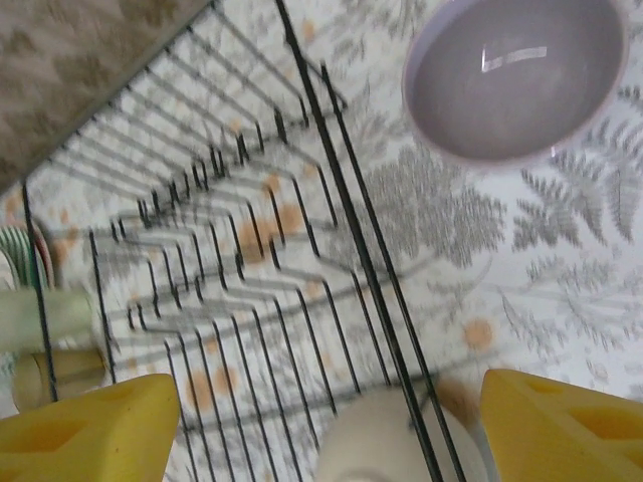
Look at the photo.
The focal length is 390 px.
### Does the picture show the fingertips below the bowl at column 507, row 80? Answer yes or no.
yes

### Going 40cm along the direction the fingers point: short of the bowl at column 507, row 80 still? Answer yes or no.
no

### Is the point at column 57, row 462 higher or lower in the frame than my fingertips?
lower

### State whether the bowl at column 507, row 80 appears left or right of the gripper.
right

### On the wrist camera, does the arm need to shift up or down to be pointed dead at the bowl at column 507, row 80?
up

